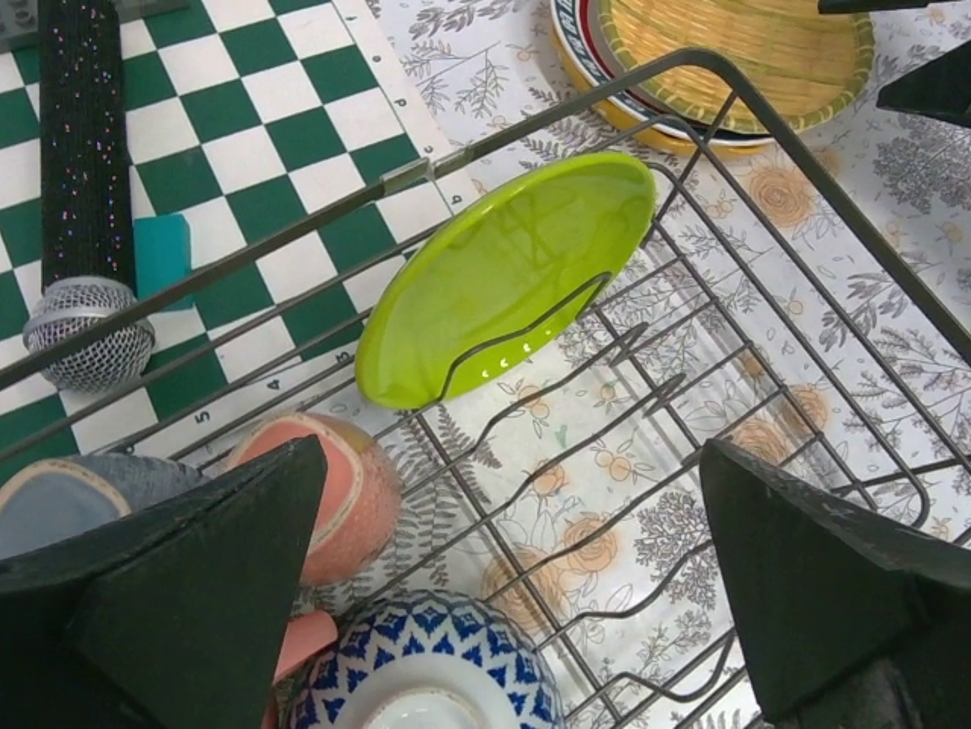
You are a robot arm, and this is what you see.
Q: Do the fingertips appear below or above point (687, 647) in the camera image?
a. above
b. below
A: a
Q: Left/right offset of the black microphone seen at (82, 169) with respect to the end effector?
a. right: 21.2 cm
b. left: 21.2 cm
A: b
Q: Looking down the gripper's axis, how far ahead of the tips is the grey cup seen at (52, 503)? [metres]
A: 0.014 m.
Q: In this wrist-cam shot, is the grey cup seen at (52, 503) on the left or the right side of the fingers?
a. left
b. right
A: a
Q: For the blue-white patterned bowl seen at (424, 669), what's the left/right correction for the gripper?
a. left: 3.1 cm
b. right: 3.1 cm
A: a
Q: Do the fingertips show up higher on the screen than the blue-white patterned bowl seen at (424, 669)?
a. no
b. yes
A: b
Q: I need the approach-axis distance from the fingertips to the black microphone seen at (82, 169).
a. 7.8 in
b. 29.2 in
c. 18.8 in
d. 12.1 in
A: a
